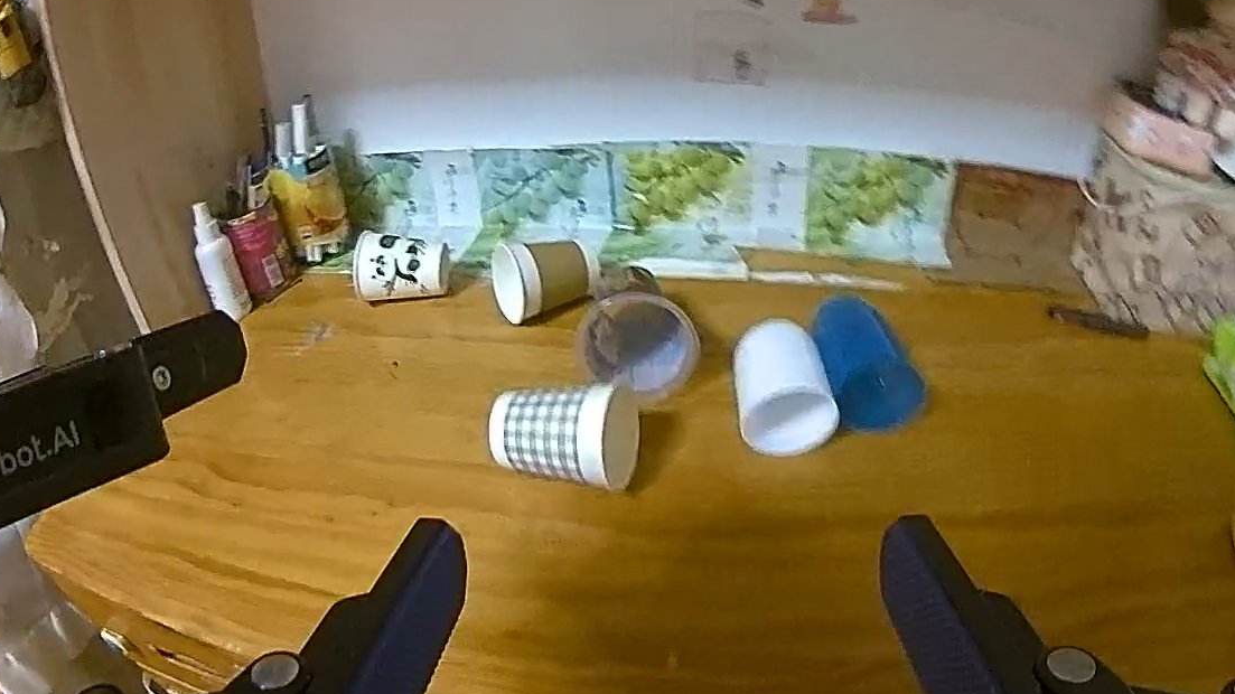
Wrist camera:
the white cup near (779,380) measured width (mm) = 64
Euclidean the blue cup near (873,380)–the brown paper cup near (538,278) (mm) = 293
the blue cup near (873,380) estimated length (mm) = 110
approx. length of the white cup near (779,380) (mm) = 99
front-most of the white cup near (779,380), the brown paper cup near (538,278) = white cup
